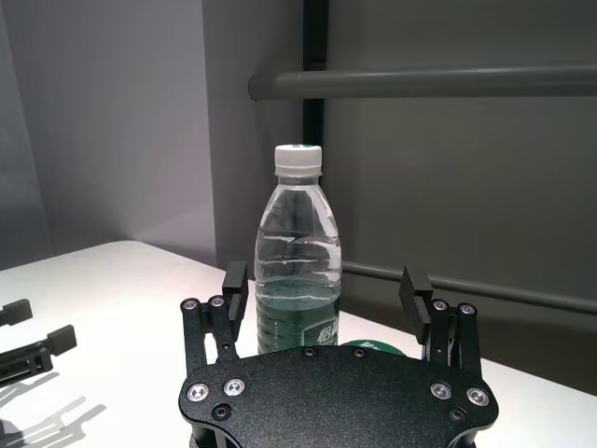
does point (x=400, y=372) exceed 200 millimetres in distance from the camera No
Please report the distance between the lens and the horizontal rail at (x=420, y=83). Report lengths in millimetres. 586
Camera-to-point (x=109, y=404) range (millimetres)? 327
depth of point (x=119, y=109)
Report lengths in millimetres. 676
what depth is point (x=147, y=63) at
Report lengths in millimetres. 618
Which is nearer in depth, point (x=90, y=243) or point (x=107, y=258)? point (x=107, y=258)
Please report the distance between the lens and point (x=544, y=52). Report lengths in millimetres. 690
